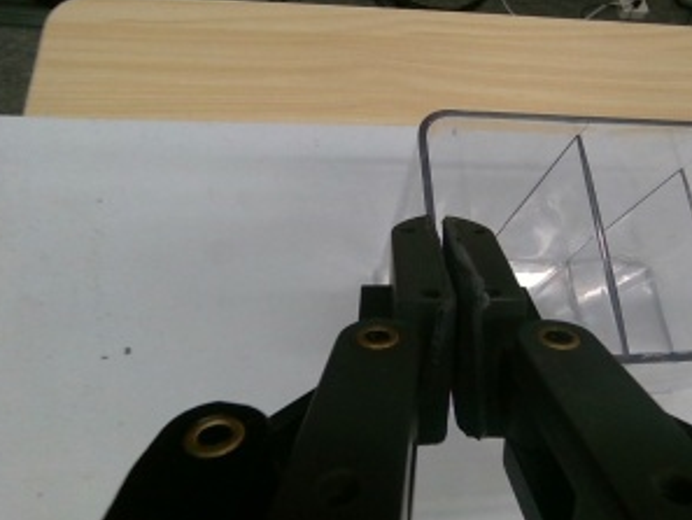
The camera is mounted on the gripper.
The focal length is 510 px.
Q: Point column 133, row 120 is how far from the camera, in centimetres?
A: Approximately 23.8 centimetres.
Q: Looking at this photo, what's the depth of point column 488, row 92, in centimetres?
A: Approximately 27.8 centimetres.
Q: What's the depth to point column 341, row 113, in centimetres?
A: Approximately 26.9 centimetres.
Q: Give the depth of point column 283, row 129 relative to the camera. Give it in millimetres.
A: Approximately 240 millimetres.
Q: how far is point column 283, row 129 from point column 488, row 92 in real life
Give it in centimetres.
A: Approximately 12.1 centimetres.
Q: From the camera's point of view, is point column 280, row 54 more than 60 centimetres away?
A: Nope.
